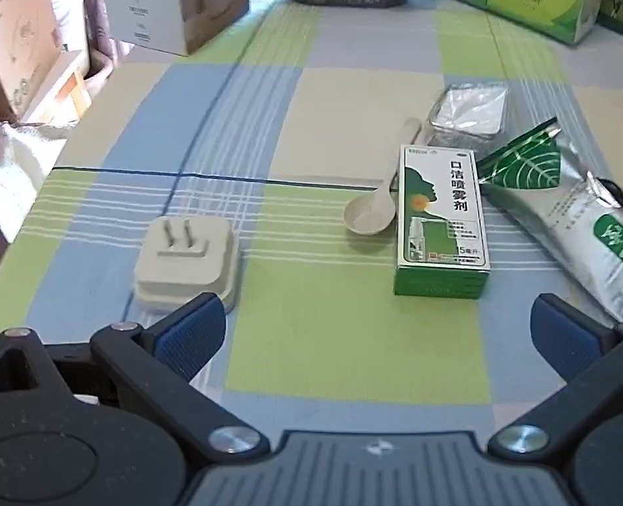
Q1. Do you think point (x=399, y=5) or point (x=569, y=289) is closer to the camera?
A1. point (x=569, y=289)

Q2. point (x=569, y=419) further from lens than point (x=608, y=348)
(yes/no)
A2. no

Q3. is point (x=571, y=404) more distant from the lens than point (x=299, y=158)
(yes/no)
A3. no

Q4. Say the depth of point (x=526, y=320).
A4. around 28 centimetres

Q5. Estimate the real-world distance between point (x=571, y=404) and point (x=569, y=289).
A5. around 26 centimetres

